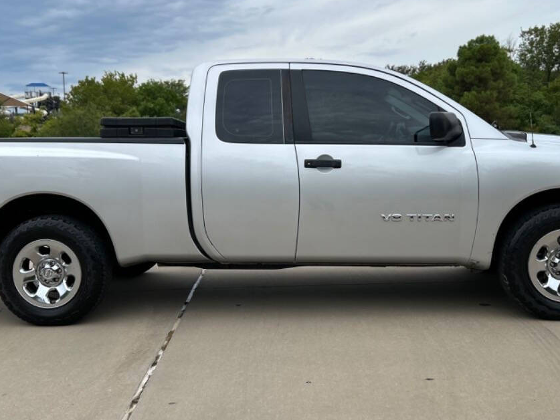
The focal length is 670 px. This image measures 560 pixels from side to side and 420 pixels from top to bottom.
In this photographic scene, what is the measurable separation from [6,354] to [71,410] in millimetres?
1218

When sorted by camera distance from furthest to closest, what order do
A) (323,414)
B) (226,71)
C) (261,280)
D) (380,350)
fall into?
(261,280) > (226,71) > (380,350) > (323,414)

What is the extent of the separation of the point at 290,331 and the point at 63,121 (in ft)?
128

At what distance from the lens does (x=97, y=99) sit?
67125mm

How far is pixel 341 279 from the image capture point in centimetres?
648

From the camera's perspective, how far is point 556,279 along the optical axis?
493cm

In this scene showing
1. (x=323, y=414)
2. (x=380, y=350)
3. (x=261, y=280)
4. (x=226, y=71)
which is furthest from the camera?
(x=261, y=280)

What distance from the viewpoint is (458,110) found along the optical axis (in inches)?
198

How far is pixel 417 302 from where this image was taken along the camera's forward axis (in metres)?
5.55

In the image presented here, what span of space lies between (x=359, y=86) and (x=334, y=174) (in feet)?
2.39

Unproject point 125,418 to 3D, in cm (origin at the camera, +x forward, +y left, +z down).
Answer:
(345, 79, 107)

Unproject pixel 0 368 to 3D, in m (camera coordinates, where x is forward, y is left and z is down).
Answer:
(4.26, 1.77, 1.00)

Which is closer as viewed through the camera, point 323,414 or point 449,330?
point 323,414

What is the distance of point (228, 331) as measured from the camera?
486 centimetres

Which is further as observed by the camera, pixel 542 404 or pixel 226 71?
pixel 226 71

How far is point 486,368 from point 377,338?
825 millimetres

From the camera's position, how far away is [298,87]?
16.6 ft

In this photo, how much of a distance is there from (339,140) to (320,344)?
1477 millimetres

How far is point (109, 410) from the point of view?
3.56m

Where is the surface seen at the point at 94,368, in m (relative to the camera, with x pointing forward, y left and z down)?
(4.19, 1.15, 0.98)

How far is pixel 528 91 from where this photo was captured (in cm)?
5435

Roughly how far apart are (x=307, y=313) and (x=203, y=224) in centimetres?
111

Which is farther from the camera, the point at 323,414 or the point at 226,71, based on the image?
the point at 226,71
